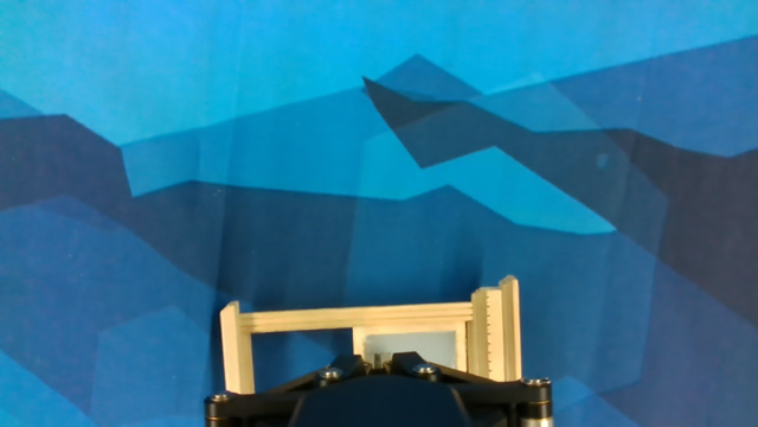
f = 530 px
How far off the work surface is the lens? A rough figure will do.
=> 274 mm
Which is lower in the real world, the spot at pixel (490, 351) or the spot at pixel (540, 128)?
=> the spot at pixel (540, 128)
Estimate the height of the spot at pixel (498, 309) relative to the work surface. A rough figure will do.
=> 19 mm
